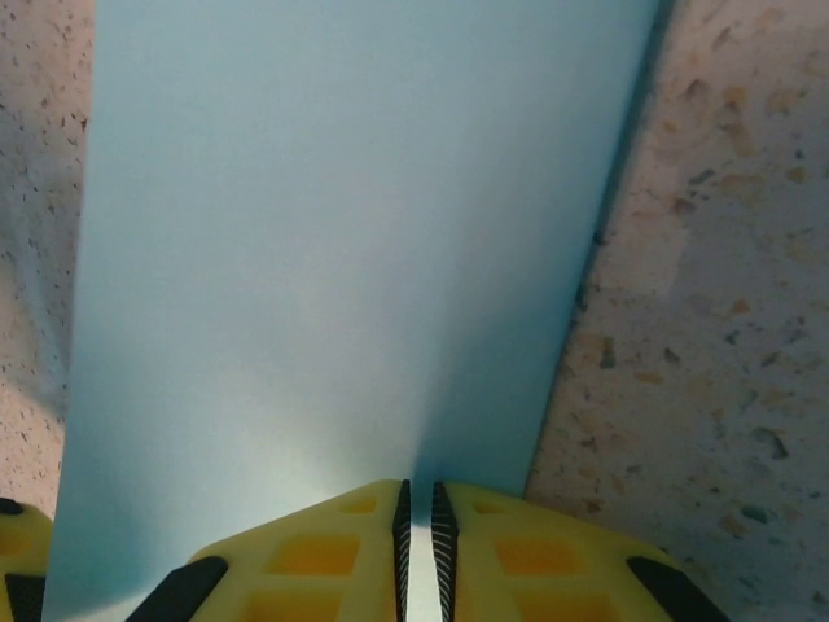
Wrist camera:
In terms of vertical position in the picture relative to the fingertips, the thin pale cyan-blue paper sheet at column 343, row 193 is further up.
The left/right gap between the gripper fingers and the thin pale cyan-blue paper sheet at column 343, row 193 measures 1.4 cm to the left.
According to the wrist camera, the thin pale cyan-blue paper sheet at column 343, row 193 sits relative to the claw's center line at 5.3 cm up.
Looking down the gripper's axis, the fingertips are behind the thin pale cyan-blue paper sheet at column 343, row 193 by 1.7 cm.
